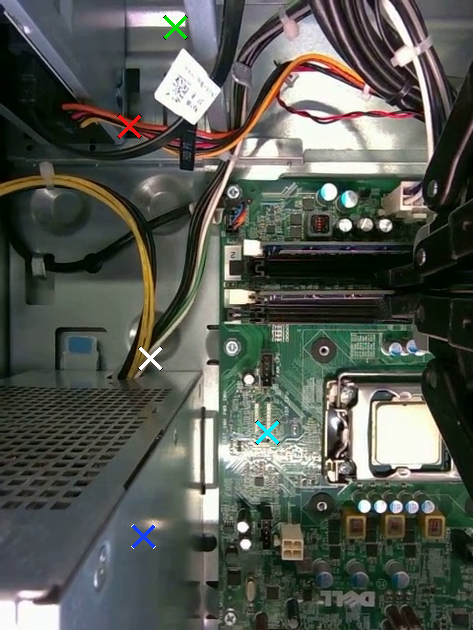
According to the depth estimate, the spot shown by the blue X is 83 millimetres from the camera.
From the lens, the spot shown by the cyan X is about 186 millimetres away.
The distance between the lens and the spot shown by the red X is 148 millimetres.
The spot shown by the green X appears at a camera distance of 187 millimetres.
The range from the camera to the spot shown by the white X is 176 millimetres.
